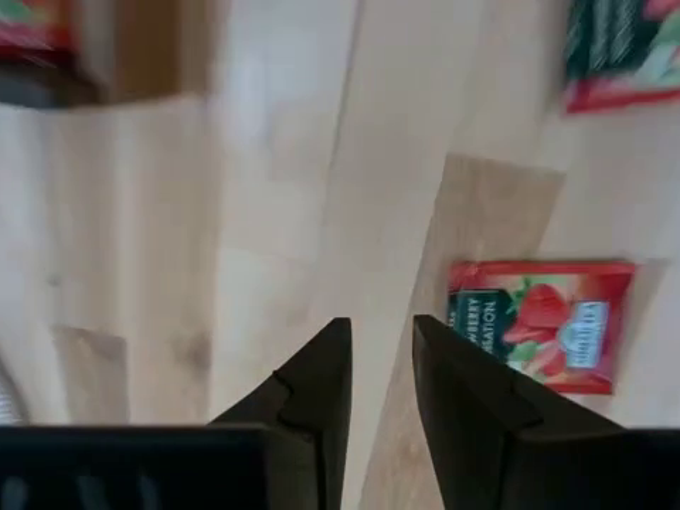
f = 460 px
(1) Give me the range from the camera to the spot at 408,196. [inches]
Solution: Roughly 7.3 inches from the viewpoint.
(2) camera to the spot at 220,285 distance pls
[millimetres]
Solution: Close to 210 millimetres.
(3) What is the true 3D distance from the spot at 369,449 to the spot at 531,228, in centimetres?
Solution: About 14.1 centimetres, straight-line.
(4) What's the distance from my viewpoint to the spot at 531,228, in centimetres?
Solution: Roughly 18.6 centimetres from the viewpoint.
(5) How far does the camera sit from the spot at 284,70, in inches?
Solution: 6.7 inches.
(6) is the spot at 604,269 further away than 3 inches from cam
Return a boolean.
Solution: true
